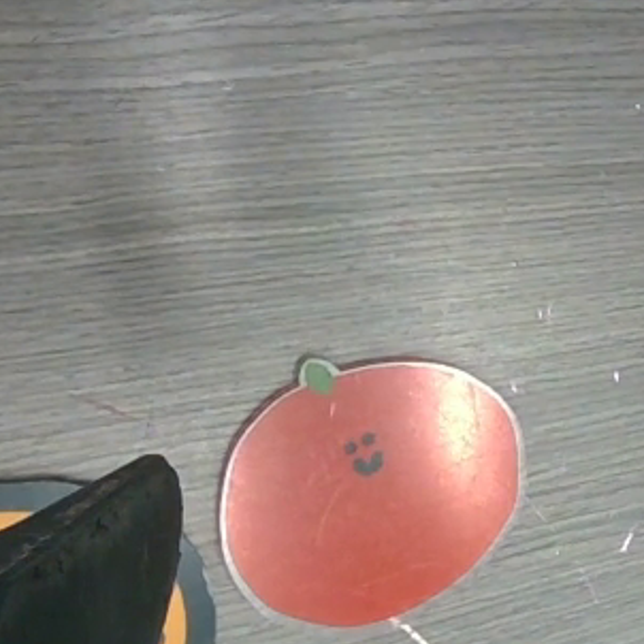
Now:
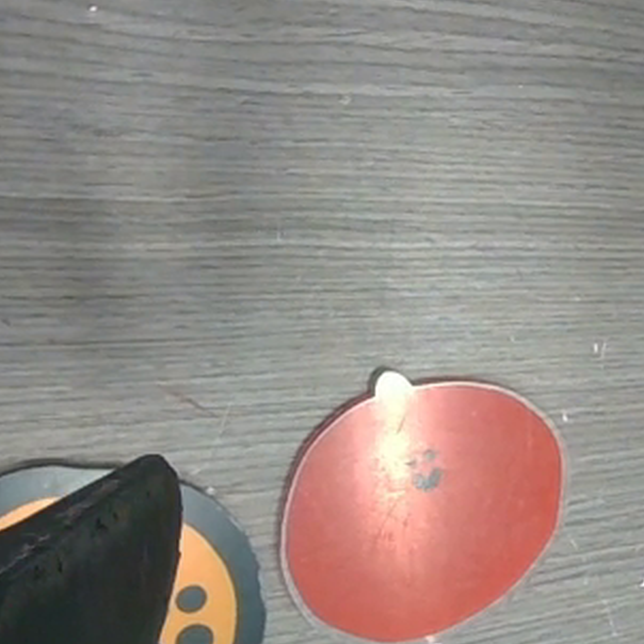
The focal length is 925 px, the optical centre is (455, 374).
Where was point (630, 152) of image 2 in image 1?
[554, 105]
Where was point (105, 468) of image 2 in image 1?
[36, 479]
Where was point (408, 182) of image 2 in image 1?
[309, 163]
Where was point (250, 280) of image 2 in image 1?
[152, 281]
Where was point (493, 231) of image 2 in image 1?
[410, 204]
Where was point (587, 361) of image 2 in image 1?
[532, 328]
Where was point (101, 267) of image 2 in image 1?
out of view
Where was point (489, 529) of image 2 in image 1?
[444, 508]
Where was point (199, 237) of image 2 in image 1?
[92, 243]
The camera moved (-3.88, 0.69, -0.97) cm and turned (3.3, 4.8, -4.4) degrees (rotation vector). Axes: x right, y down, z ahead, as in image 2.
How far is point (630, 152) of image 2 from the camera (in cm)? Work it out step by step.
Same point in image 1: (554, 105)
Lens distortion: small
Without the rotation = (554, 105) rotated by (-3.3, -4.8, 4.4) degrees = (493, 169)
Shift in x = 493 − 630 = -137 px
Pixels from centre = 493 − 455 = 38 px
Depth = (focal length × move right − pixels from centre × move ahead) / shift = (925 × (-3.88) − 38 × (-0.97)) / (-137) = (-3589 − (-36.86)) / (-137) = -3552.14 / (-137) = 25.9 cm
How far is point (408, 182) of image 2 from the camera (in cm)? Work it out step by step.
Same point in image 1: (309, 163)
Lens distortion: small
Without the rotation = (309, 163) rotated by (-3.3, -4.8, 4.4) degrees = (245, 202)
Shift in x = 245 − 408 = -163 px
Pixels from centre = 245 − 455 = -210 px
Depth = (focal length × move right − pixels from centre × move ahead) / shift = (925 × (-3.88) − (-210) × (-0.97)) / (-163) = (-3589 − 203.7) / (-163) = -3792.7 / (-163) = 23.3 cm
